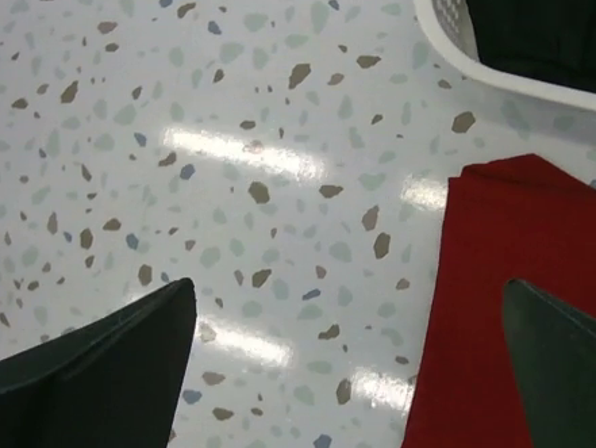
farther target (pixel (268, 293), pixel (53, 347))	pixel (268, 293)
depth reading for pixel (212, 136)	46.8 cm
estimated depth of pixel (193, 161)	47.4 cm
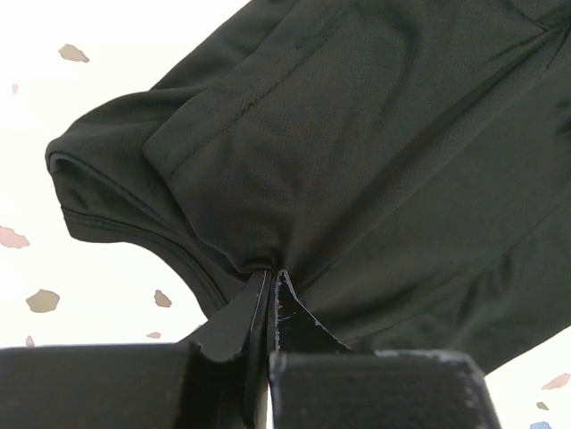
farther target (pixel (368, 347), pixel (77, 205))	pixel (368, 347)
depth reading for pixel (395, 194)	16.1 cm
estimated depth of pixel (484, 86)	15.3 cm
